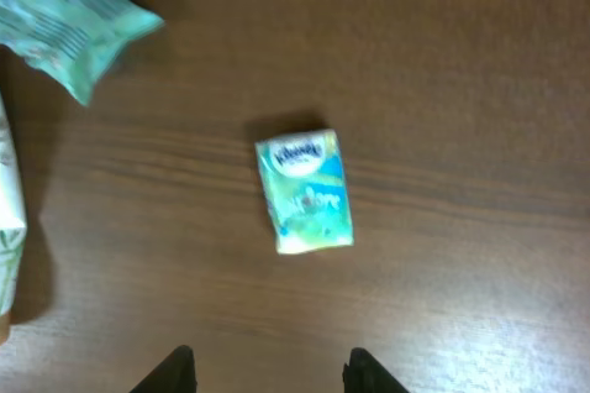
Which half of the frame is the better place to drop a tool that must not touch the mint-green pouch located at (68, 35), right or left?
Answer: right
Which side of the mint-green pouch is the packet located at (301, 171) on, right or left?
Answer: right
